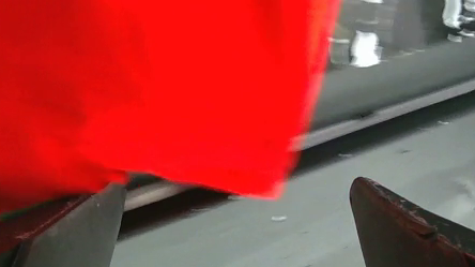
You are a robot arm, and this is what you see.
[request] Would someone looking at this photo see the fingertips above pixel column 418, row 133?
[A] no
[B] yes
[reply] A
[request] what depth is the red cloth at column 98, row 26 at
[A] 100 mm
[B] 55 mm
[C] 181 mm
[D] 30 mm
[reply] A
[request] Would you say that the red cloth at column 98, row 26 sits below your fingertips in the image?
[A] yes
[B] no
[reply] B
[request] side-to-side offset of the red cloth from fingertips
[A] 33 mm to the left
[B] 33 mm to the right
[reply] A
